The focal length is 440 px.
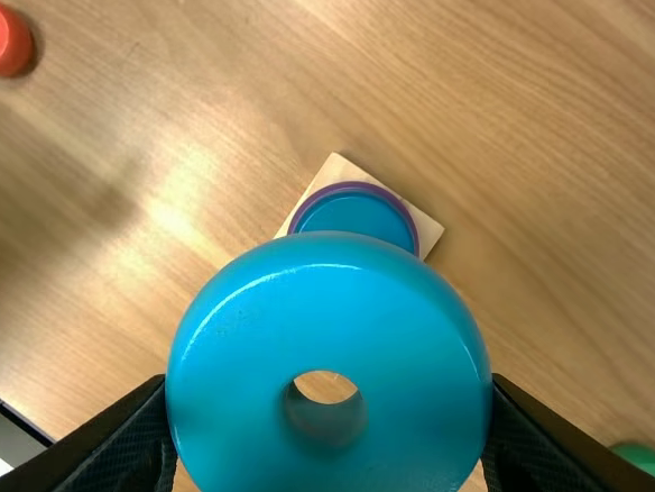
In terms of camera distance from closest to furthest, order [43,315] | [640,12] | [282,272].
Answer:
1. [282,272]
2. [640,12]
3. [43,315]

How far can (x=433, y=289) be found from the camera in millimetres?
76

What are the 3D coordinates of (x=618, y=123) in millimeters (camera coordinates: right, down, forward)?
(185, -78, 273)

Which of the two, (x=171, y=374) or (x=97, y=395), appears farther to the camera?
(x=97, y=395)

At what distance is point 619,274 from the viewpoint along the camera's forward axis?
0.29 meters

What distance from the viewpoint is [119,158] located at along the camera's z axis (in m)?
0.28

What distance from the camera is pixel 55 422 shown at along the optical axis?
310 millimetres

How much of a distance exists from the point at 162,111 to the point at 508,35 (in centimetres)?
22.5

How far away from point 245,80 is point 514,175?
18.4 centimetres

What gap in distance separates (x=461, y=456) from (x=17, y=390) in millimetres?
341

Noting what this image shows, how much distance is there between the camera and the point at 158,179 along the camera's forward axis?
0.29 metres

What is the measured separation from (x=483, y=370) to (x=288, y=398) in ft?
0.13

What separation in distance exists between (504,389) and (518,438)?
0.42 inches

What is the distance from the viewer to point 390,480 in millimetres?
82

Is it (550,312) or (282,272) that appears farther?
(550,312)

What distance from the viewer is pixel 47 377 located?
12.02 inches

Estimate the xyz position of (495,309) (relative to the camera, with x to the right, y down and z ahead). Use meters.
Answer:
(0.112, 0.042, 0.291)

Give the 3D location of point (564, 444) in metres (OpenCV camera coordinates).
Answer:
(0.034, 0.028, 0.062)

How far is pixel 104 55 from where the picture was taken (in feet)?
0.91

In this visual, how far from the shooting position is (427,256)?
288 mm

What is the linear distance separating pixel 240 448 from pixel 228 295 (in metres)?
0.03

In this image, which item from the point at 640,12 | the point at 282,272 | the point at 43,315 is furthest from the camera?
the point at 43,315

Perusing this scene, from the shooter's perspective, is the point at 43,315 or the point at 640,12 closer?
the point at 640,12
